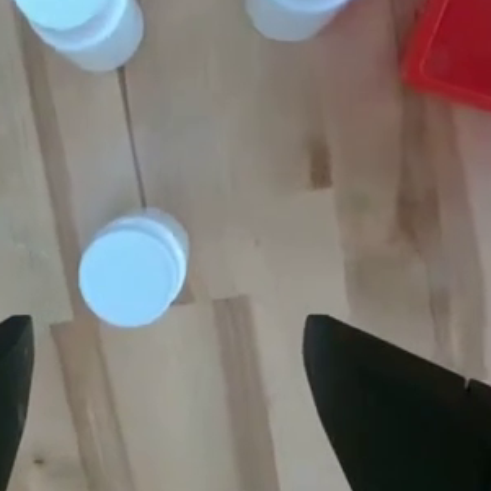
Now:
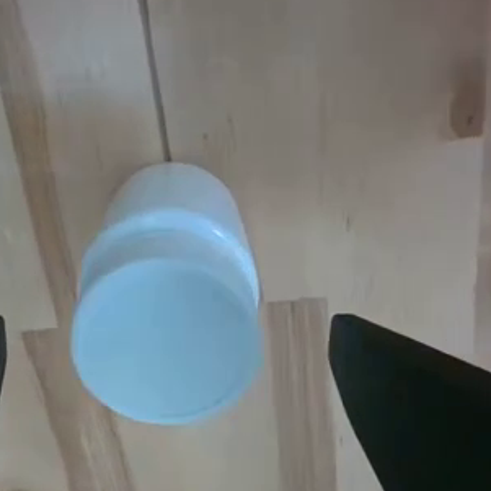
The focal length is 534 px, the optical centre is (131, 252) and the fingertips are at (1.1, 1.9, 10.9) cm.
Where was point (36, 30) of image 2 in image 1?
[66, 133]
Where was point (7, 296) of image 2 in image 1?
[39, 298]
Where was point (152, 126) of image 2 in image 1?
[134, 185]
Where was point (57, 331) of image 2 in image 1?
[73, 324]
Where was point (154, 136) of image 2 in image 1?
[135, 191]
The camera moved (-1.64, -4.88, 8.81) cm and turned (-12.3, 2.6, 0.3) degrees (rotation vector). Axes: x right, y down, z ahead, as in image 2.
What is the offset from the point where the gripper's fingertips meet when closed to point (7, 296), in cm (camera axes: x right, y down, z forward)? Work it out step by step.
Same point in image 1: (39, 298)
Lens distortion: small
Without the rotation = (39, 298) rotated by (12.3, -2.6, -0.3) degrees = (13, 183)
Disparity in y = 183 - 296 = -113 px
Pixels from centre = 183 - 252 = -69 px
Depth = (focal length × move down - pixels from centre × move ahead) / disparity = (534 × (-4.88) - (-69) × 8.81) / (-113) = (-2605.92 - (-607.89)) / (-113) = -1998.03 / (-113) = 17.7 cm
Right of the camera = (x - centre x) × depth / focal length = (7 - 131) × 17.7 / 534 = -4.1 cm
Down from the camera = (y - centre y) × depth / focal length = (296 - 252) × 17.7 / 534 = 1.5 cm
From the fingertips = (right, down, depth) - fingertips = (-4.1, 1.5, 17.7) - (1.1, 1.9, 10.9) = (-5.2, -0.4, 6.8) cm
If I closed now, would that point be between the fingertips? no
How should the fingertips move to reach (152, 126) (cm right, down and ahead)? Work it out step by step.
Same point in image 1: (134, 185)
Lens distortion: small
Without the rotation = (134, 185) rotated by (12.3, -2.6, -0.3) degrees = (109, 63)
Disparity in y = 63 - 126 = -63 px
Pixels from centre = 63 - 252 = -189 px
Depth = (focal length × move down - pixels from centre × move ahead) / disparity = (534 × (-4.88) - (-189) × 8.81) / (-63) = (-2605.92 - (-1665.09)) / (-63) = -940.83 / (-63) = 14.9 cm
Right of the camera = (x - centre x) × depth / focal length = (152 - 131) × 14.9 / 534 = 0.6 cm
Down from the camera = (y - centre y) × depth / focal length = (126 - 252) × 14.9 / 534 = -3.5 cm
From the fingertips = (right, down, depth) - fingertips = (0.6, -3.5, 14.9) - (1.1, 1.9, 10.9) = (-0.5, -5.4, 4.0) cm
If I closed now, would that point be between the fingertips? no
